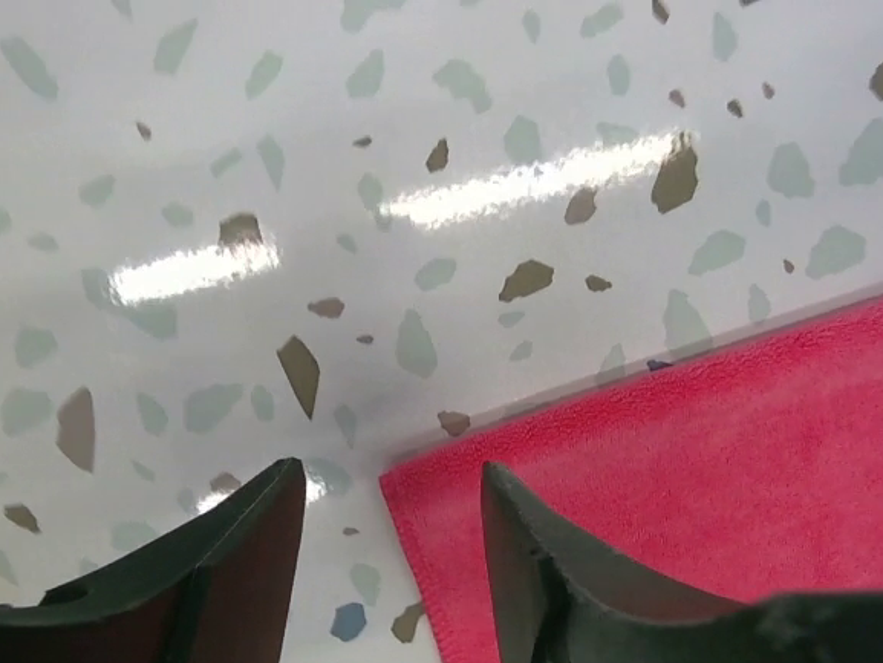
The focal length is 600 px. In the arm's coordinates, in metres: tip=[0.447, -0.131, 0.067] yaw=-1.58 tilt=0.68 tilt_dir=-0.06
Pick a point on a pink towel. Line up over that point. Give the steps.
Pink towel: at (741, 467)
Going straight down, the gripper lands at: (389, 420)
Gap right in the image ~ 0.123 m
Gap up in the image ~ -0.018 m
Image right, in the arm's axes = (cos(yaw), sin(yaw)) = (cos(-1.58), sin(-1.58)) = (-0.009, -1.000)
Image up, in the arm's axes = (-sin(yaw), cos(yaw)) = (1.000, -0.009)
Move = gap right * image right + gap up * image up = 0.123 * (-0.009, -1.000) + (-0.018) * (1.000, -0.009) = (-0.019, -0.123) m
Goal = tip + move = (0.447, -0.131) + (-0.019, -0.123) = (0.428, -0.254) m
Length of the move = sqrt((-0.019)**2 + (-0.123)**2) = 0.124 m
Lined up before the move (within 0.02 m)? 0.124 >= 0.02, so no
